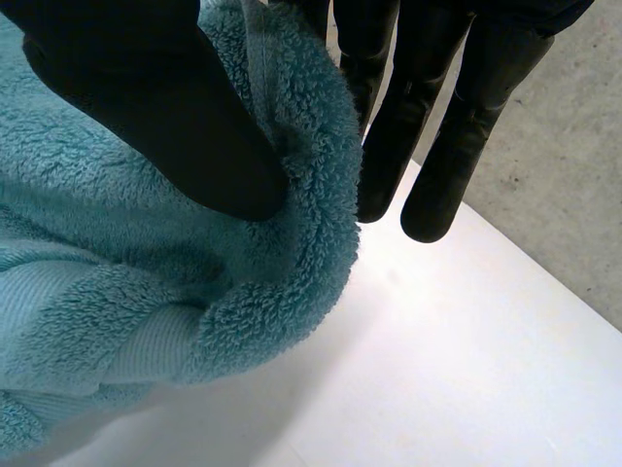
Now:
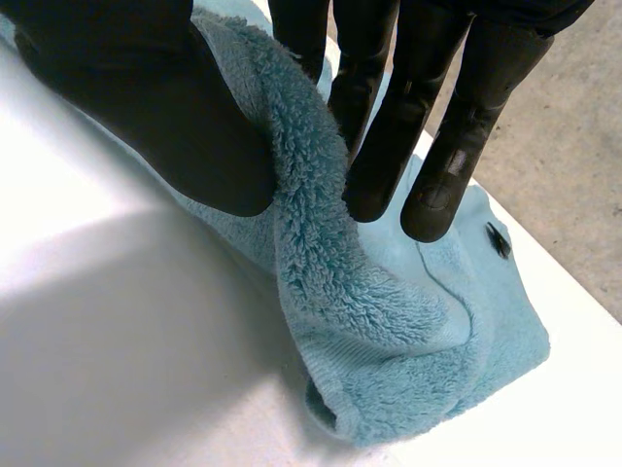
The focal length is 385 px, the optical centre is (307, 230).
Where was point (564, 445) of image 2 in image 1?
out of view
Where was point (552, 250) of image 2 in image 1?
[586, 298]
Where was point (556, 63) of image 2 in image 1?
[567, 117]
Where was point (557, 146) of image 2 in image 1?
[578, 195]
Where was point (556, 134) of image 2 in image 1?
[576, 184]
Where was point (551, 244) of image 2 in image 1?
[584, 292]
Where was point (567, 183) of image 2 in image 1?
[593, 231]
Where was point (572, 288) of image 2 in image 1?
[612, 338]
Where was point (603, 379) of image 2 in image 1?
out of view
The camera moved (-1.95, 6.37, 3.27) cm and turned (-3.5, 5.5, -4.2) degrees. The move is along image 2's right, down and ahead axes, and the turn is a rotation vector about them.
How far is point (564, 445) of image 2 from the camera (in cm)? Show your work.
Match in image 1: out of view, so can't triangulate
Depth ≈ 30.6 cm
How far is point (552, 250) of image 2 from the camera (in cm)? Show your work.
Match in image 1: (586, 298)
Lens distortion: small
Corrected for the turn = (586, 298) rotated by (3.5, -5.5, 4.2) degrees = (526, 288)
Parallax in y = 288 − 250 = 38 px
Pixels from centre = 288 − 230 = 58 px
Depth = (focal length × move down − pixels from centre × move ahead) / parallax = (385 × 6.37 − 58 × 3.27) / 38 = (2452.45 − 189.66) / 38 = 2262.79 / 38 = 59.5 cm
